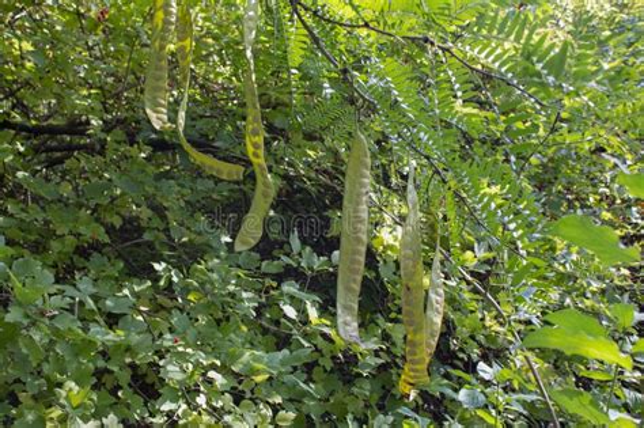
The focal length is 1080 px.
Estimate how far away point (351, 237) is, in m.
1.116
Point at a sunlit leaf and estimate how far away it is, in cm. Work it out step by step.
Pixel: (594, 239)
Edge pixels: (555, 222), (639, 260)
Size in the image = √((639 - 555)² + (260 - 222)²) = 92 px
Actual size ≈ 8.0 cm
Distance from the camera = focal length · actual size / size in the image = 1080 · 8.0 / 92 = 93.9 cm
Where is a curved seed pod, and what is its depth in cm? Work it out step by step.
Pixel: (413, 296)
Edge pixels: (410, 169), (413, 386)
Size in the image = √((413 - 410)² + (386 - 169)²) = 217 px
Actual size ≈ 23.4 cm
Distance from the camera = focal length · actual size / size in the image = 1080 · 23.4 / 217 = 116.5 cm
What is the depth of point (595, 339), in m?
0.928
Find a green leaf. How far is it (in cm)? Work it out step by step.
Pixel: (578, 345)
Edge pixels: (529, 334), (631, 359)
Size in the image = √((631 - 529)² + (359 - 334)²) = 105 px
Actual size ≈ 9.1 cm
Distance from the camera = focal length · actual size / size in the image = 1080 · 9.1 / 105 = 93.6 cm
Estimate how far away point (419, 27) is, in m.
1.179
